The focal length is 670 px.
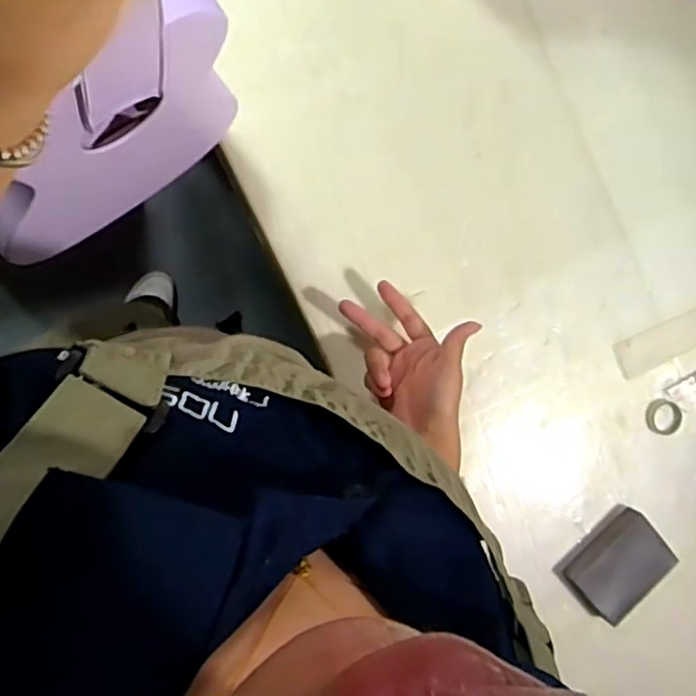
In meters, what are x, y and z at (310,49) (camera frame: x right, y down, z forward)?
(-0.034, -0.273, 0.615)

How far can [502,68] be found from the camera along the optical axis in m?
0.63

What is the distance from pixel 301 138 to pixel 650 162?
34.7 centimetres

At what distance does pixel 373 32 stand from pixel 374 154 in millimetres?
110

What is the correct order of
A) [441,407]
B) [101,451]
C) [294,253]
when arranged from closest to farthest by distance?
[101,451] < [441,407] < [294,253]

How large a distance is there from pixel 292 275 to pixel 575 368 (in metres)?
0.29

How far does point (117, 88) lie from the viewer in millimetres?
349

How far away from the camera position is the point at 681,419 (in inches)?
26.62

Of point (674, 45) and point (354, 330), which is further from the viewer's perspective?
point (674, 45)

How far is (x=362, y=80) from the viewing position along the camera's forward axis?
0.62m

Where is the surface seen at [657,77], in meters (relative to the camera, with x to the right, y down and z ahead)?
(0.312, -0.273, 0.675)

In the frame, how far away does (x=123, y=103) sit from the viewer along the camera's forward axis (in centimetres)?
37.1

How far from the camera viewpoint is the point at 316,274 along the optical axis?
618 mm

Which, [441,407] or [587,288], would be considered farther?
[587,288]

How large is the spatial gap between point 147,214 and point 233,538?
1.18 metres

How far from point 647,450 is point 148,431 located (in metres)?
0.58

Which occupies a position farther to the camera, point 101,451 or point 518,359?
point 518,359

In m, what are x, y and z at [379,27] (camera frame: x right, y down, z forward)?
(0.029, -0.296, 0.619)

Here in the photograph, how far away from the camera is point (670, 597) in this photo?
2.197ft

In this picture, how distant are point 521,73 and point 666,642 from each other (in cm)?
57.5

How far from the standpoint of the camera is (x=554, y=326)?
0.65 meters

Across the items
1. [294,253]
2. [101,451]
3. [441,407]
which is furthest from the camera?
[294,253]

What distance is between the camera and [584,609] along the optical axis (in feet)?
2.17
